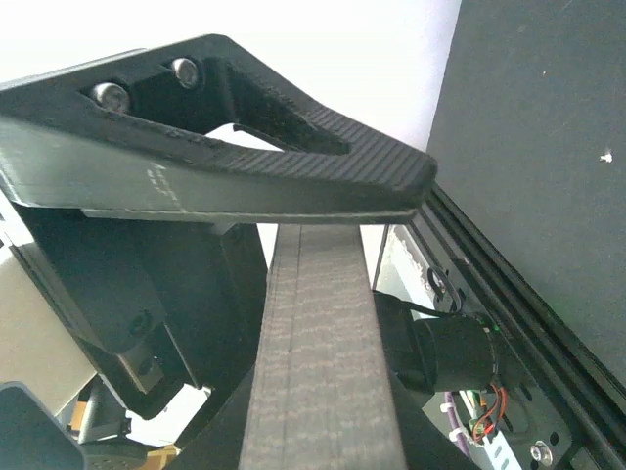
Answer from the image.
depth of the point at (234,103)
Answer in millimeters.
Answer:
105
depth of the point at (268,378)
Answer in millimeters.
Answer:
52
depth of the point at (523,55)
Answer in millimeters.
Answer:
304
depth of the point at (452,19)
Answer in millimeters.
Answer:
474
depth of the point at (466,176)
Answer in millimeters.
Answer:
393
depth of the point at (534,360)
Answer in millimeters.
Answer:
284
